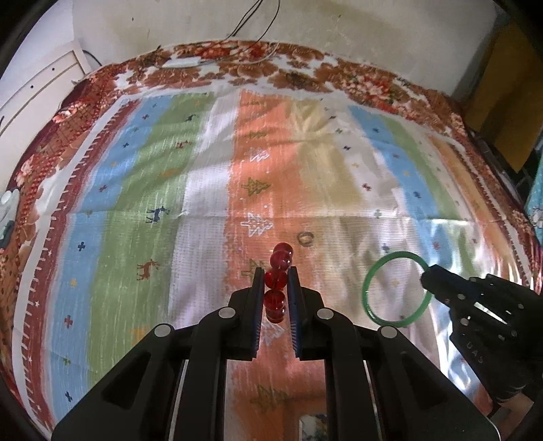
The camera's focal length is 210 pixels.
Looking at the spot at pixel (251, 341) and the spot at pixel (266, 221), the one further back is the spot at pixel (266, 221).
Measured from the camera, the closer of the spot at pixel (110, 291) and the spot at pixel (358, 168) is the spot at pixel (110, 291).
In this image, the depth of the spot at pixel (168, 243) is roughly 24.0 cm.
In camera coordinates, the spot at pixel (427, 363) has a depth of 4.1 cm.
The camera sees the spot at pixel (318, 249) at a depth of 26.8 cm.
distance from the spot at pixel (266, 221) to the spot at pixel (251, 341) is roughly 22.2 cm
